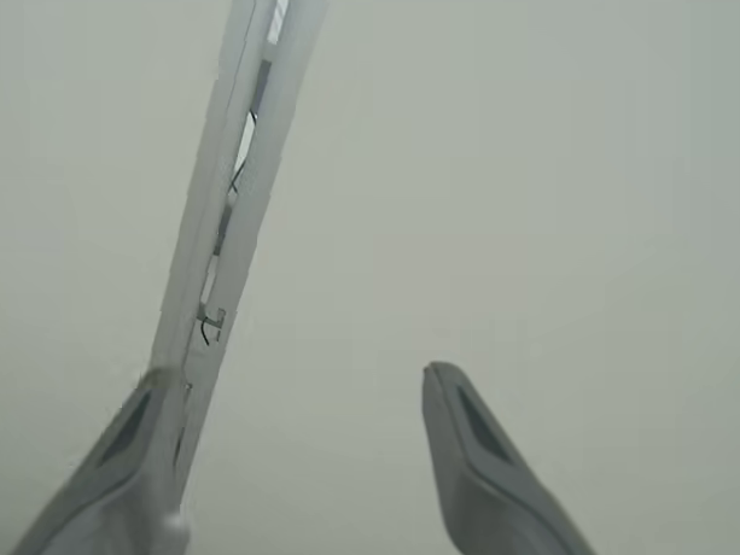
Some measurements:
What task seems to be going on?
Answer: No clear task is visible; the gripper is open and holding nothing.
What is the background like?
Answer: It is a plain, pale grey-green surface with few features.
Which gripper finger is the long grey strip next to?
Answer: the left finger
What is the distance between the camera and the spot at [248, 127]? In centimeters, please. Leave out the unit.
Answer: 57.3
